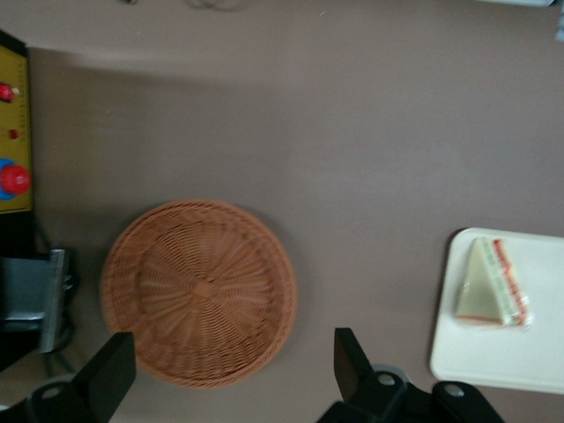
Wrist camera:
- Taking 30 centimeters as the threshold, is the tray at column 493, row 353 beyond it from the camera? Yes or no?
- Yes
